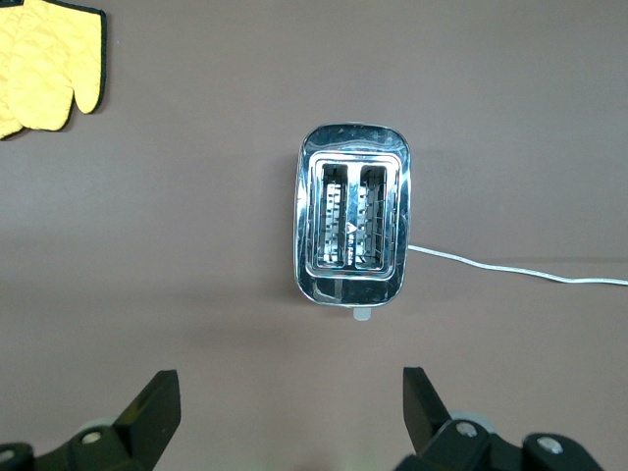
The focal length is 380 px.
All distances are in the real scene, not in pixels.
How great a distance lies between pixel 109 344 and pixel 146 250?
197mm

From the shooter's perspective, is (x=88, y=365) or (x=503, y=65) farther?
(x=88, y=365)

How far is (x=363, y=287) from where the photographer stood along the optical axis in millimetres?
514

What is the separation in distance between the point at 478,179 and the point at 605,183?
229 mm

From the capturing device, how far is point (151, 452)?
0.12m

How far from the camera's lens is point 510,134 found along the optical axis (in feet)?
2.22

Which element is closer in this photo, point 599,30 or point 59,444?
point 599,30

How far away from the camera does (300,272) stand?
518mm

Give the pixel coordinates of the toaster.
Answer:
(350,226)

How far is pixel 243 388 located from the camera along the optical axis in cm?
71.5

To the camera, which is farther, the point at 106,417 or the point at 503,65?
the point at 106,417

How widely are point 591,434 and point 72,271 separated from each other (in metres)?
1.02

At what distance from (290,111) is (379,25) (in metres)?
0.22

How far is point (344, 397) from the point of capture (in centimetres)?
71.1

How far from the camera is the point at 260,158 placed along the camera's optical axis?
69.2 cm

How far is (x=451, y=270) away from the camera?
2.274ft

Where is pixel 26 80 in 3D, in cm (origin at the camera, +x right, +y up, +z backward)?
(-51.4, 27.7, -66.8)

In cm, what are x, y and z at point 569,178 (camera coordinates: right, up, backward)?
(45.7, 10.6, -67.9)
